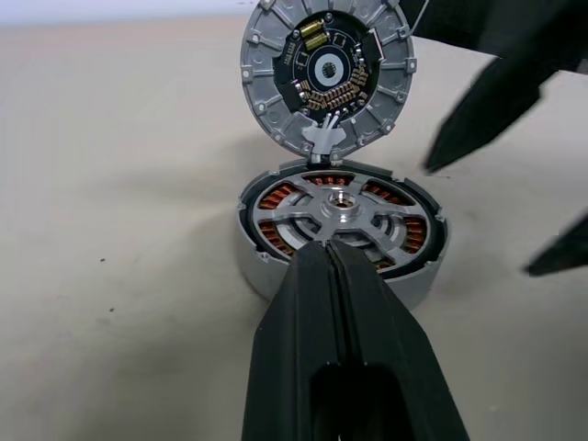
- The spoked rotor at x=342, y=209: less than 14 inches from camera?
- yes
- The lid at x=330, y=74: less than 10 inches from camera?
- yes
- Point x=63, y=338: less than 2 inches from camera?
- no
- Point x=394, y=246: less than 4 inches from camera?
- no
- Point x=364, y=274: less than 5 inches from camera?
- yes
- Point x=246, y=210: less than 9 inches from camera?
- yes
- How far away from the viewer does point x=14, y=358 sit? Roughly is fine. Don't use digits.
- five inches
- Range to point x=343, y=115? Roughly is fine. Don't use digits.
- seven inches
